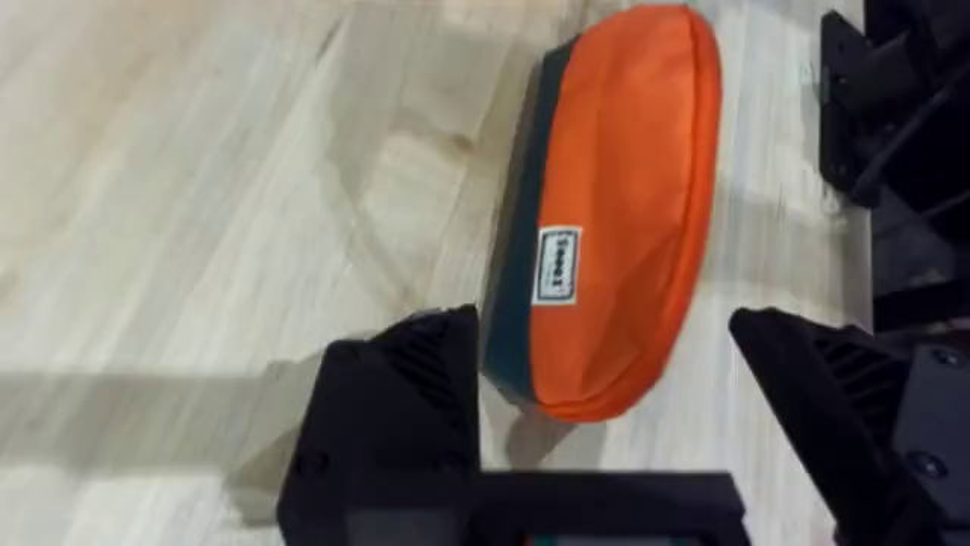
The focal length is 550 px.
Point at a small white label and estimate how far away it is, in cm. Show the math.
Position in the image: (556, 257)
Edges: (553, 304), (559, 227)
Apparent span = sqrt((559 - 553)^2 + (304 - 227)^2) = 77 px
Physical span ≈ 3.4 cm
Depth = focal length * physical span / apparent span = 550 * 3.4 / 77 = 24.3 cm
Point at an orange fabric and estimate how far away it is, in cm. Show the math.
Position in the image: (628, 187)
Edges: (541, 204), (708, 222)
Apparent span = sqrt((708 - 541)^2 + (222 - 204)^2) = 168 px
Physical span ≈ 7.2 cm
Depth = focal length * physical span / apparent span = 550 * 7.2 / 168 = 23.6 cm
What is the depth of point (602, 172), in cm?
23.7
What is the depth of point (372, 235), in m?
0.264
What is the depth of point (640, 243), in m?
0.217
